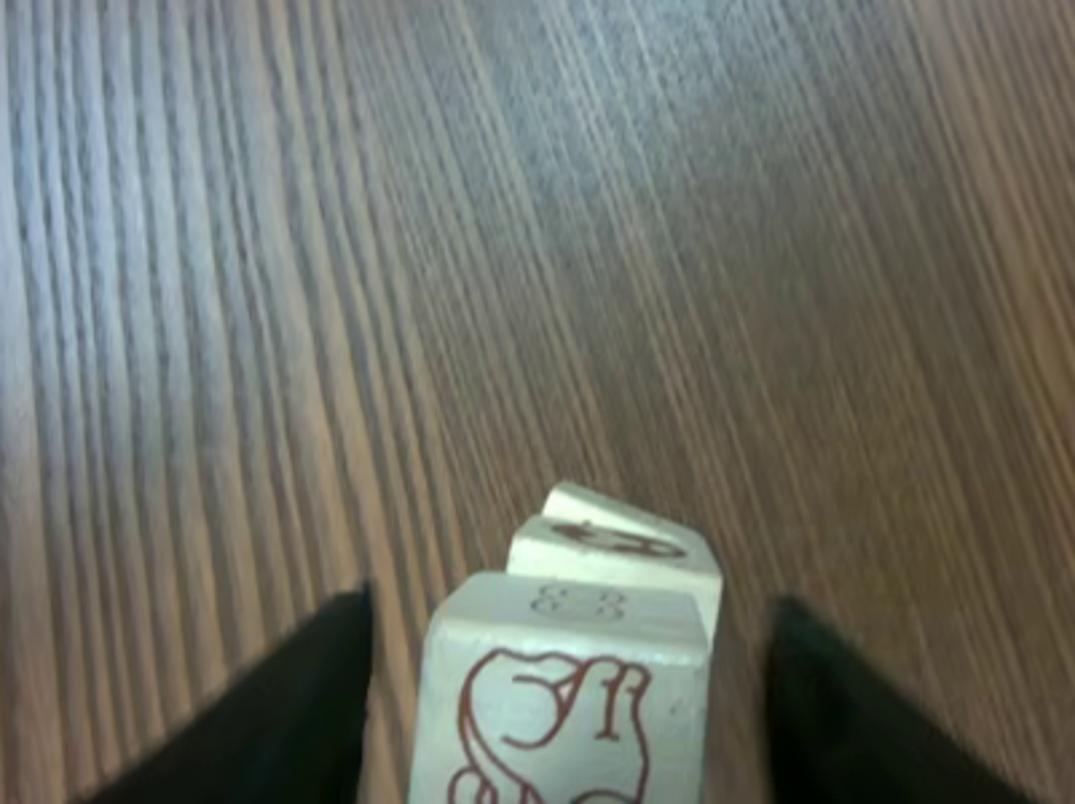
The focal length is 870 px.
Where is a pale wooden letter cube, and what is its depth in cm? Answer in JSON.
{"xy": [561, 719], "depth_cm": 8.9}
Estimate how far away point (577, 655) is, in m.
0.09
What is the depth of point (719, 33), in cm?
19.2
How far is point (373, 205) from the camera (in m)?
0.19
